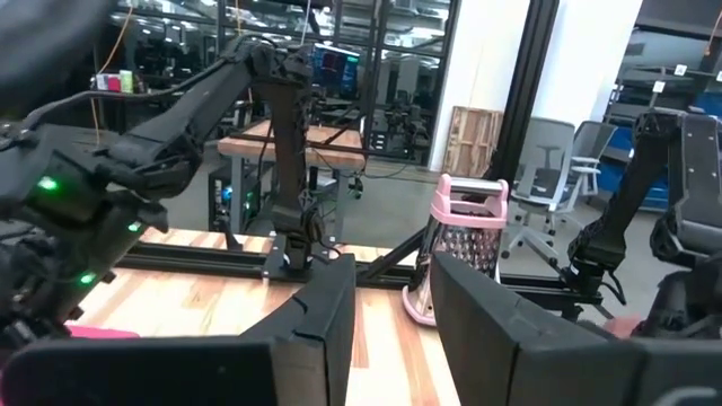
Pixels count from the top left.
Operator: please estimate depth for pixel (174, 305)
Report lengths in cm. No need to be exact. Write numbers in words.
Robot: Sixty centimetres
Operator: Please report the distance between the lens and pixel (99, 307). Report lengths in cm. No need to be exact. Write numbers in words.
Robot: Fifty-seven centimetres
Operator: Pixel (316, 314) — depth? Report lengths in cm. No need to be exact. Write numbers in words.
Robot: Seven centimetres
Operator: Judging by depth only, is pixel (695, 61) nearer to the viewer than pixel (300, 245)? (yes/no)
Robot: No
